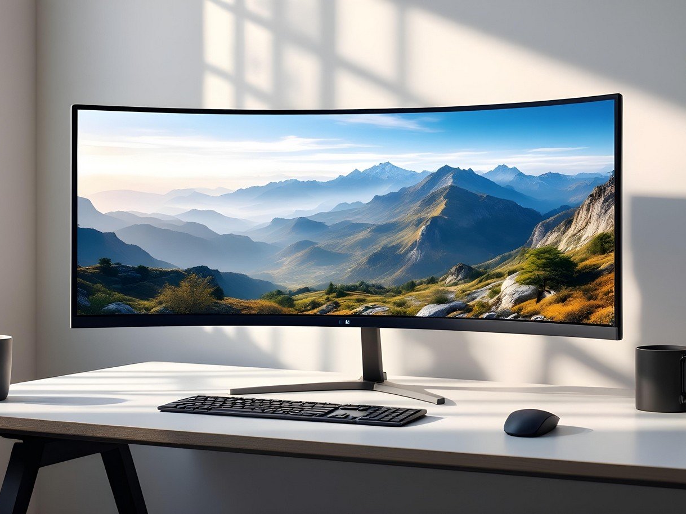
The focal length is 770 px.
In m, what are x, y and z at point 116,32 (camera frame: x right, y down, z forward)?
(-0.73, -0.72, 2.44)

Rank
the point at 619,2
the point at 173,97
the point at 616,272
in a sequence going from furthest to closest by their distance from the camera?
the point at 173,97, the point at 619,2, the point at 616,272

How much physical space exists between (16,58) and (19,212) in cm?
49

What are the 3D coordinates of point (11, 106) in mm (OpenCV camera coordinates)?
(-1055, -481, 2417)

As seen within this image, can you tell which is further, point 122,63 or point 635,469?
point 122,63

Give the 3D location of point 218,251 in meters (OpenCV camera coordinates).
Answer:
(-0.28, -0.01, 1.75)

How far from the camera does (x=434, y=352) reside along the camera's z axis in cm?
215

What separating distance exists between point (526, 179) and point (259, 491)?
48.4 inches

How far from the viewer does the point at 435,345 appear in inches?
84.8

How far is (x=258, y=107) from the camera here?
2322mm

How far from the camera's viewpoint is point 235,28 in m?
2.34

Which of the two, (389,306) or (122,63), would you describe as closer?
(389,306)

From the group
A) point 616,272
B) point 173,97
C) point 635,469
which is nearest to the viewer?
point 635,469

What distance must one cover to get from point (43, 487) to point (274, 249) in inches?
53.4

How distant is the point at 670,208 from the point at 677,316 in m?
0.26

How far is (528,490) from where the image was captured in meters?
2.00

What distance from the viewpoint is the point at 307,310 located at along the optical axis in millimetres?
1767

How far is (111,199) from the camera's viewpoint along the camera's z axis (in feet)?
5.66

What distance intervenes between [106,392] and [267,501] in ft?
2.51

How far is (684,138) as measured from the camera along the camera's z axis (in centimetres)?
190

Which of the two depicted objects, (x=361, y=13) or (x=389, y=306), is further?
(x=361, y=13)

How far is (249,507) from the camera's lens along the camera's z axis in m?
2.27

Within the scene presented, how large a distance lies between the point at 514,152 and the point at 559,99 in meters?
0.15
